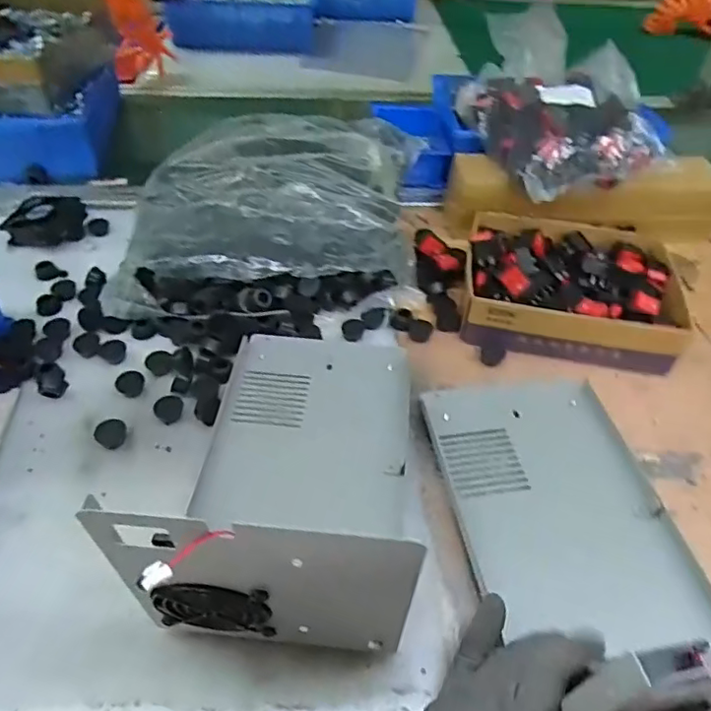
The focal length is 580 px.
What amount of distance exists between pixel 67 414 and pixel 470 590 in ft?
1.18

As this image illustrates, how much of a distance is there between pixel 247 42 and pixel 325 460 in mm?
938

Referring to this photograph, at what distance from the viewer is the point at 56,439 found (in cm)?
48.5

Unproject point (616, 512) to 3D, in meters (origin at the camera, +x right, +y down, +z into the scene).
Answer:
(0.197, 0.118, 0.433)

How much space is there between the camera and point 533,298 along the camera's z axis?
1.919 feet

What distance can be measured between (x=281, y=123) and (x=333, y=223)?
0.19m

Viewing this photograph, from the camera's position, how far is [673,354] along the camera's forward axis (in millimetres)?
539

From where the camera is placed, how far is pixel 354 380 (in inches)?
20.59

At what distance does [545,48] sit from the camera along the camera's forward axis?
0.76 metres

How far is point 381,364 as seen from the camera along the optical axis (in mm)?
542

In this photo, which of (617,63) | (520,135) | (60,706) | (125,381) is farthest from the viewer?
(617,63)

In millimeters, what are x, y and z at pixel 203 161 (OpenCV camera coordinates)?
(-174, -222, 658)

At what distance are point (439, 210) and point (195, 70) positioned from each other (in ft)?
1.90

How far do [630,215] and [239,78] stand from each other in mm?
698

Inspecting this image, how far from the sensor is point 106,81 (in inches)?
32.97

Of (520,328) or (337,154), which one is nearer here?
(520,328)

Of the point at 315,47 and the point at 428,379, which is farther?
the point at 315,47

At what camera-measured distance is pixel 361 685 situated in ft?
1.19

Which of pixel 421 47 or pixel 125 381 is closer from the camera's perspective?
pixel 125 381

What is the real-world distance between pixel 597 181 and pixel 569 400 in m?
0.28

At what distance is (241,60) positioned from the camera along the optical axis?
105.9cm

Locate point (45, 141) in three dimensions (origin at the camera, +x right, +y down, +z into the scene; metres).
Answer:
(-0.378, -0.261, 0.702)

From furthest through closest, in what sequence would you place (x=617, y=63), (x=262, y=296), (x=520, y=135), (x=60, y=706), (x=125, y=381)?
(x=617, y=63), (x=520, y=135), (x=262, y=296), (x=125, y=381), (x=60, y=706)
